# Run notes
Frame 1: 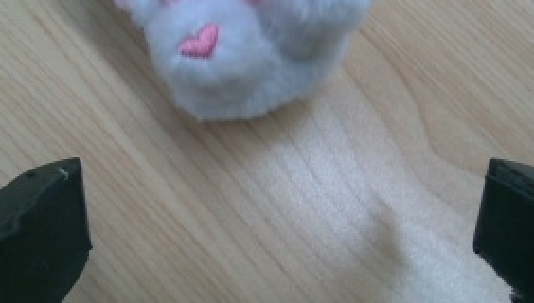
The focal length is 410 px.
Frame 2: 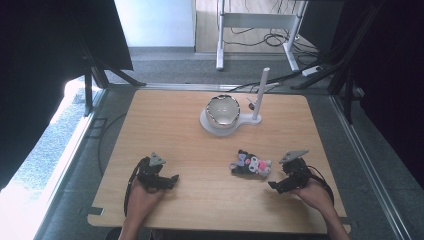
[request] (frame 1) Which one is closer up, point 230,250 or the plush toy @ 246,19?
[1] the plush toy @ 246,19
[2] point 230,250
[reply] [1]
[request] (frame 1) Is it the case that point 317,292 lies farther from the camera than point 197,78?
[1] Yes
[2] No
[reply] [1]
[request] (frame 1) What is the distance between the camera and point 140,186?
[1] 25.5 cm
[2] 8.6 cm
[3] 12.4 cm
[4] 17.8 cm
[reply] [3]
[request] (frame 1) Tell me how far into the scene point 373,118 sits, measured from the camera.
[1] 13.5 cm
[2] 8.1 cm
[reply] [1]
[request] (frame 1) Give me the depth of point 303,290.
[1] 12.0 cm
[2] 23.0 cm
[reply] [1]
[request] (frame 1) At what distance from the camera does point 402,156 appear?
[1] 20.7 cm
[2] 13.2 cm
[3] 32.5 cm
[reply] [2]
